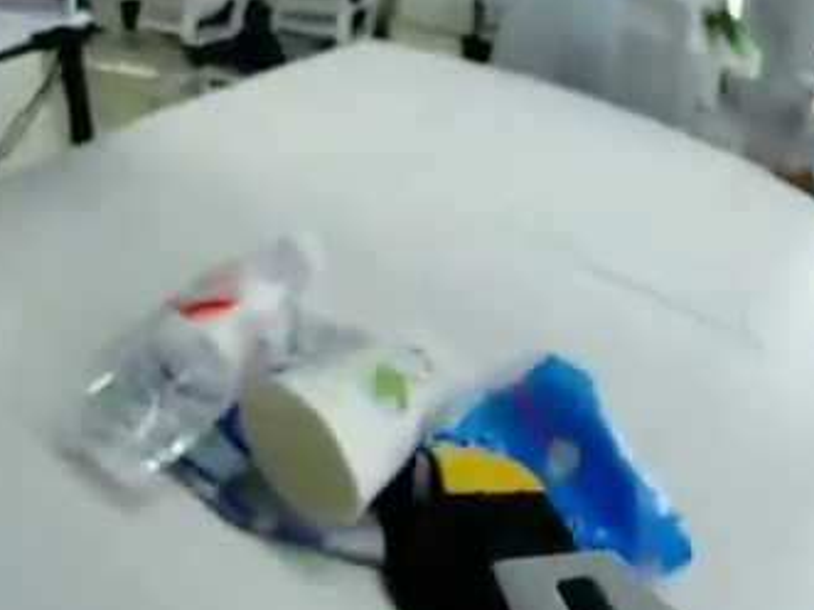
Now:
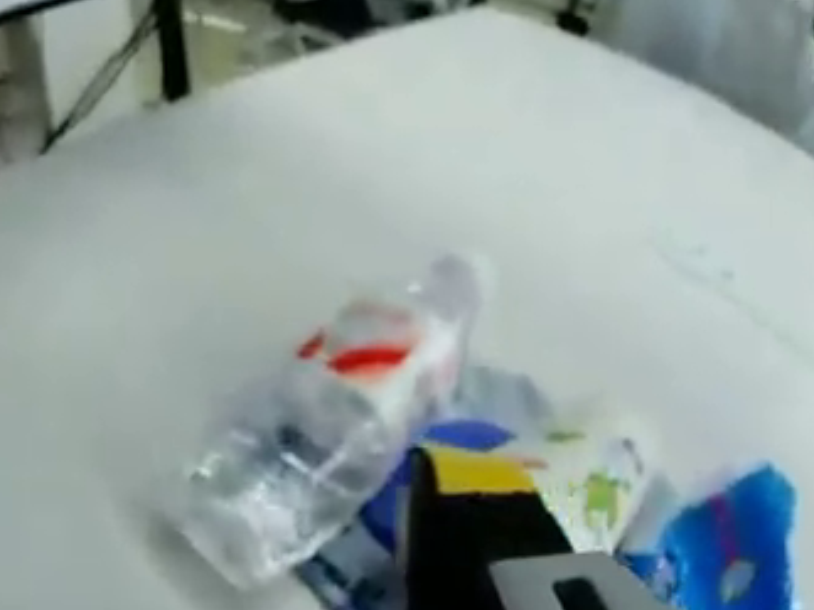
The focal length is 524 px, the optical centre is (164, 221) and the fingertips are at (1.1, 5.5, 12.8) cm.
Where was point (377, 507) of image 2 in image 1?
[234, 425]
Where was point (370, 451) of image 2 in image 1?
[213, 374]
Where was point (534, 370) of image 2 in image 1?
[368, 321]
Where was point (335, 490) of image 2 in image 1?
[194, 409]
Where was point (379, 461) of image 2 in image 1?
[224, 386]
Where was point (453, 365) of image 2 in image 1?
[283, 316]
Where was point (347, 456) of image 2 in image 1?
[193, 380]
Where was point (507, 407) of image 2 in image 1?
[339, 348]
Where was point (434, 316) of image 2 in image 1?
[261, 279]
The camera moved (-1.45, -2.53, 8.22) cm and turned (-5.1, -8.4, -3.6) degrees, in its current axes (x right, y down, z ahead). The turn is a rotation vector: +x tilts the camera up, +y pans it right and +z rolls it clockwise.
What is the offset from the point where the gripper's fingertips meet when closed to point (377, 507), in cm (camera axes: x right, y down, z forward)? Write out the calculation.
Match in image 1: (234, 425)
Lens distortion: too large to triangulate
Depth by eye ≈ 16.8 cm
Right of the camera ≈ 8.2 cm
Down from the camera ≈ 11.1 cm
Offset = (right, down, depth) - fingertips = (8.2, 11.1, 16.8) - (1.1, 5.5, 12.8) = (7.1, 5.6, 4.0) cm
Is that point where the fingertips would close? no
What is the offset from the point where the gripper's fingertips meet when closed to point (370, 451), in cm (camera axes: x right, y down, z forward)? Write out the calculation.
Match in image 1: (213, 374)
Lens distortion: too large to triangulate
Depth by eye ≈ 15.4 cm
Right of the camera ≈ 6.9 cm
Down from the camera ≈ 7.7 cm
Offset = (right, down, depth) - fingertips = (6.9, 7.7, 15.4) - (1.1, 5.5, 12.8) = (5.8, 2.2, 2.6) cm
Is that point where the fingertips would close? no
